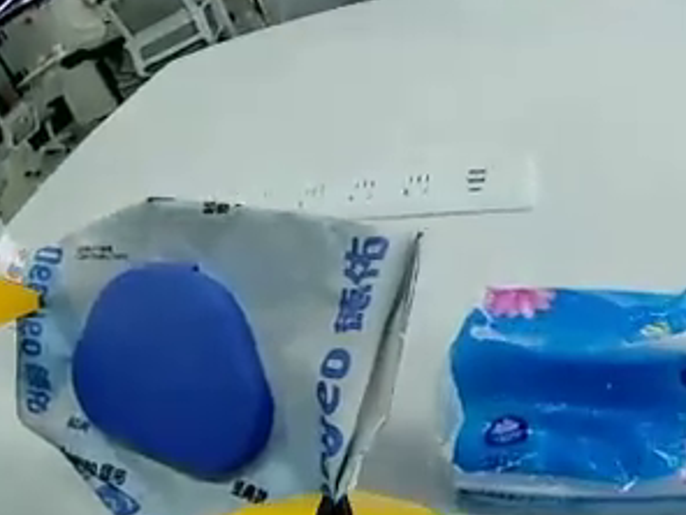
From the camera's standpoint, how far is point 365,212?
36.4 centimetres

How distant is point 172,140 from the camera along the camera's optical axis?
0.611 m

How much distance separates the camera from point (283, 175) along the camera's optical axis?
17.40 inches

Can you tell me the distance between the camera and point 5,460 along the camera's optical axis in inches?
11.43

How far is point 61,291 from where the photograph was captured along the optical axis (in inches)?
8.23

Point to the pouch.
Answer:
[212, 370]

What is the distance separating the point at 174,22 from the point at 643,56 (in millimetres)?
2751

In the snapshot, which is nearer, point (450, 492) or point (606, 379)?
point (606, 379)

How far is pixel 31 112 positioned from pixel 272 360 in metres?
4.617

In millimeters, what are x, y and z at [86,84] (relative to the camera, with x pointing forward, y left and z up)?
(3278, 1977, 1372)

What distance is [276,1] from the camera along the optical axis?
3.265 ft

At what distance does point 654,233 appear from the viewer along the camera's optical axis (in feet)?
0.867

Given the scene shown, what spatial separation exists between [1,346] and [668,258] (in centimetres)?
57.2

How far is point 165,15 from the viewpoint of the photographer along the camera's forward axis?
2.560m

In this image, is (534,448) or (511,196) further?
(511,196)

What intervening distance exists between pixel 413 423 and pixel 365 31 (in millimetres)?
630

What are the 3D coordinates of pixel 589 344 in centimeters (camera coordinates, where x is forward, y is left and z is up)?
(17.0, -9.6, -3.3)
